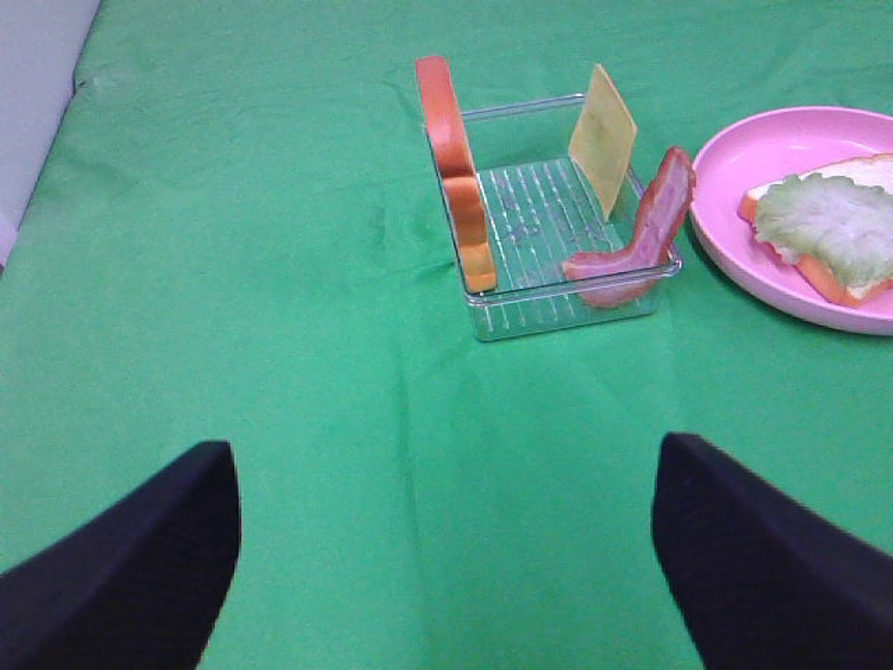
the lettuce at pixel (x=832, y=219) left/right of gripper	Right
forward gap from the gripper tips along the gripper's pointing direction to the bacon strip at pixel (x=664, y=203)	31.7 cm
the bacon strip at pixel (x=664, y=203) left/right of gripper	Right
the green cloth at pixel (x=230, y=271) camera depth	50.6 cm
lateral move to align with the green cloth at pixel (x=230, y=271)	Left: 15.1 cm
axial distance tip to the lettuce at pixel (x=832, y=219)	32.2 cm
